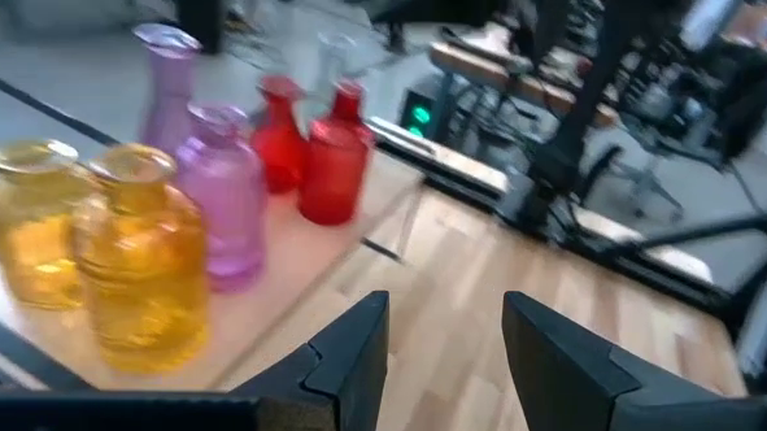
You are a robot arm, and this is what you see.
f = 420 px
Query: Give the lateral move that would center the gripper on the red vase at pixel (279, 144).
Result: Roughly 0.138 metres to the left for the red vase at pixel (279, 144).
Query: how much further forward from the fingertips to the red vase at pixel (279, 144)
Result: Close to 0.304 metres.
